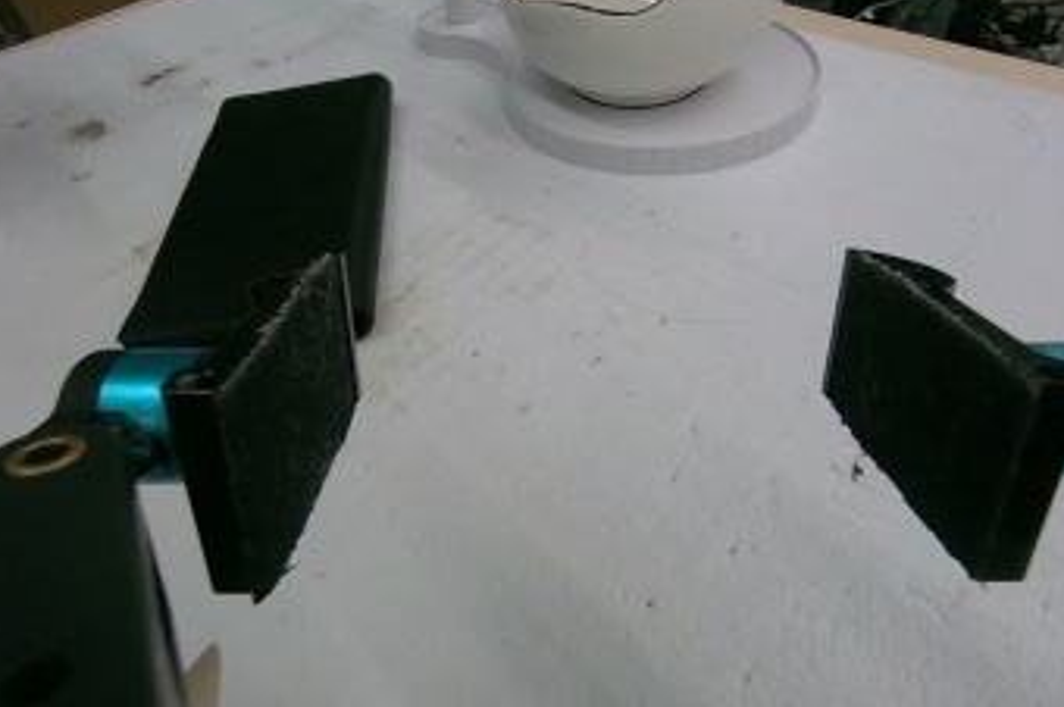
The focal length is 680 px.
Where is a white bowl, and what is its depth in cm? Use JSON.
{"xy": [636, 26], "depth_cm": 27.8}
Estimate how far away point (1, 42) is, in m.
1.640
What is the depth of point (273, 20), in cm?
49.8
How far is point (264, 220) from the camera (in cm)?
28.7
